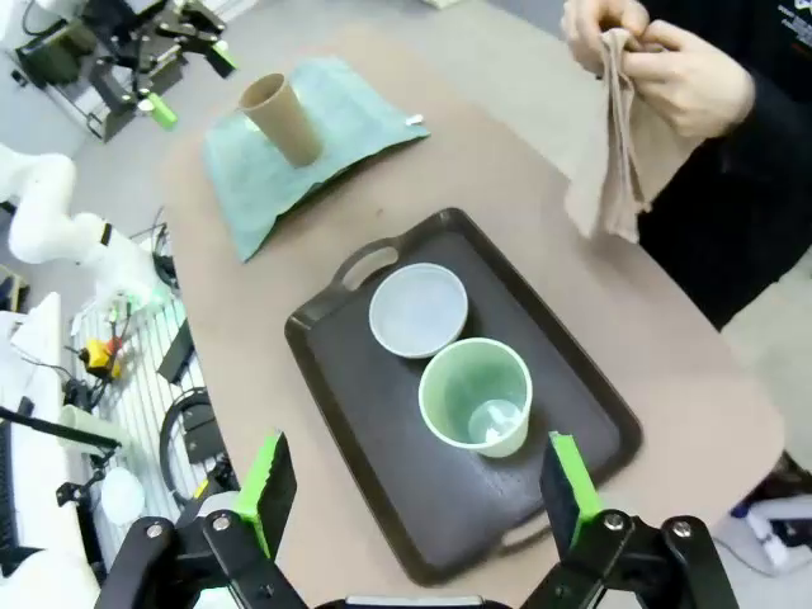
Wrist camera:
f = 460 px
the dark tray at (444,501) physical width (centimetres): 28.5
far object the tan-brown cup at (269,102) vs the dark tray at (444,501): tan-brown cup
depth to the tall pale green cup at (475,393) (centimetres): 45.2
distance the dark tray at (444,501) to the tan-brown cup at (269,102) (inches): 23.0
